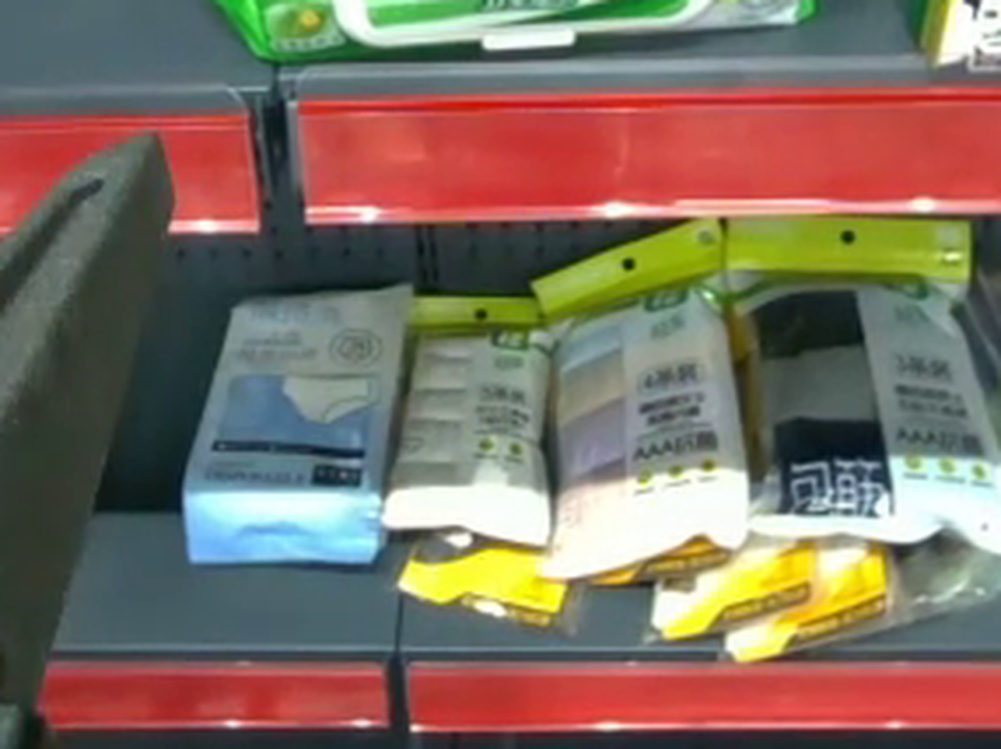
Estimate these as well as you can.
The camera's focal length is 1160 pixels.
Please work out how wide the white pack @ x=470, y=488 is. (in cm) Looks like 9.0 cm.
